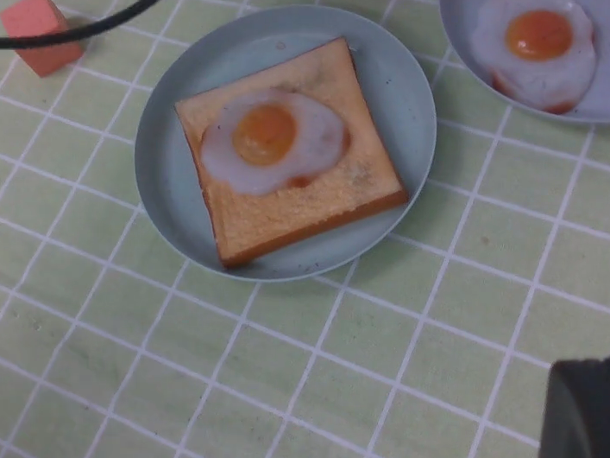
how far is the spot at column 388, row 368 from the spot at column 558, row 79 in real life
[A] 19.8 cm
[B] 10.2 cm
[A]
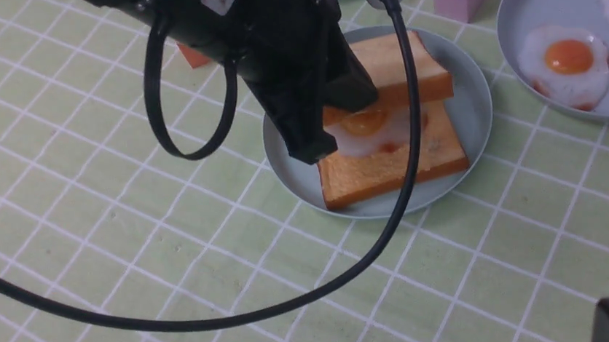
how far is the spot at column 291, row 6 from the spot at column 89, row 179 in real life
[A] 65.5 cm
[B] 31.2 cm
[B]
